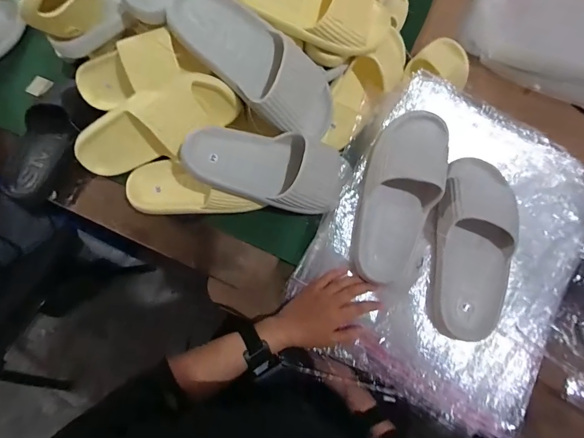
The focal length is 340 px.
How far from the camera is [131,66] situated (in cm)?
47.2

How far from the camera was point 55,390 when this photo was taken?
1.03 metres

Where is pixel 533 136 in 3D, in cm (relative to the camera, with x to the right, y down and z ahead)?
(39.8, -13.6, 56.7)

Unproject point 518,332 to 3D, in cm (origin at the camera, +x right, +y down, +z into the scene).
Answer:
(30.5, 15.3, 46.5)

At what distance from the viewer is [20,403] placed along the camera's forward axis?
3.305ft

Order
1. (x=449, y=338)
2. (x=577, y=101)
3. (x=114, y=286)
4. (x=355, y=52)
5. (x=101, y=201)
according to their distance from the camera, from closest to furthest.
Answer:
(x=449, y=338), (x=355, y=52), (x=101, y=201), (x=577, y=101), (x=114, y=286)

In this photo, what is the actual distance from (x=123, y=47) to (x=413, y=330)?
0.56 metres

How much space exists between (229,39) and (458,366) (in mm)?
541

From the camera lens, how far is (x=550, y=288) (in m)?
0.46

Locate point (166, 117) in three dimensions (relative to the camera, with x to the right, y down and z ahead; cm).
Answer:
(-17.7, -14.2, 48.3)

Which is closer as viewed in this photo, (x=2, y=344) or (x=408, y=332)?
(x=408, y=332)

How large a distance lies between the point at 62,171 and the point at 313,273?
0.45 meters

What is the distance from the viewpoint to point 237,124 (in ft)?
1.71

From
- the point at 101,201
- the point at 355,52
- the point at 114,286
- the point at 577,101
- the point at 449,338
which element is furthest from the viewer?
the point at 114,286

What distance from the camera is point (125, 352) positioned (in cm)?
109.4

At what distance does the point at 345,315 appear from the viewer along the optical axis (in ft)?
1.65

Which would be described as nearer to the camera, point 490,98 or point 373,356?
point 373,356

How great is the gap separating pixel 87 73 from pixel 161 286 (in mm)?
765

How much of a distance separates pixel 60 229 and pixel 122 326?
1.539 feet

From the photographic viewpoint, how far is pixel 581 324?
1.604 ft

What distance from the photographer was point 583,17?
24.93 inches

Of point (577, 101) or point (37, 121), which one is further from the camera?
point (577, 101)

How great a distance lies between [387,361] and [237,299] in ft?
0.79
